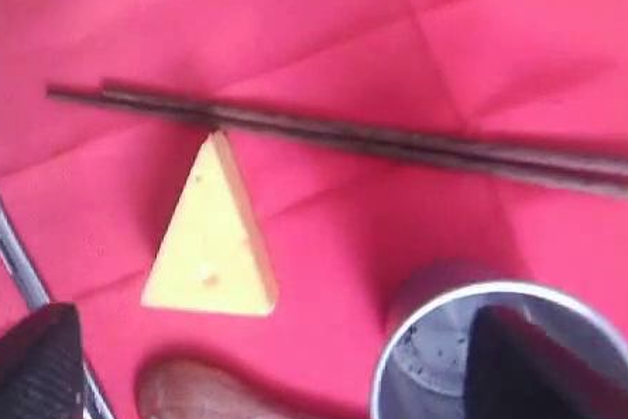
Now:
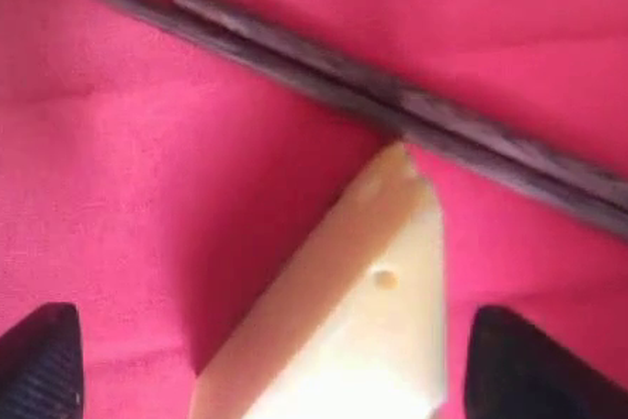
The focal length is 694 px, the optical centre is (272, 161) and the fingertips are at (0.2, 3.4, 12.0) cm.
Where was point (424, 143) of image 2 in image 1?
[230, 128]
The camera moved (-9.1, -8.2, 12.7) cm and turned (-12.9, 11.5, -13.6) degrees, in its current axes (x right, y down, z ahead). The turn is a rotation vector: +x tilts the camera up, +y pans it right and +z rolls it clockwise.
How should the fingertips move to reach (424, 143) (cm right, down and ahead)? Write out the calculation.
In image 1: (230, 128)
Lens distortion: small
Without the rotation = (230, 128) rotated by (12.9, -11.5, 13.6) degrees = (112, -63)
Disparity in x = 112 - 424 = -312 px
Pixels from centre = 112 - 272 = -160 px
Depth = (focal length · move right - pixels from centre · move ahead) / disparity = (694 · (-9.1) - (-160) · 12.7) / (-312) = (-6315.4 - (-2032)) / (-312) = -4283.4 / (-312) = 13.7 cm
Right of the camera = (x - centre x) · depth / focal length = (424 - 272) · 13.7 / 694 = 3.0 cm
Down from the camera = (y - centre y) · depth / focal length = (143 - 161) · 13.7 / 694 = -0.4 cm
Offset = (right, down, depth) - fingertips = (3.0, -0.4, 13.7) - (0.2, 3.4, 12.0) = (2.8, -3.8, 1.7) cm
Between the fingers? no
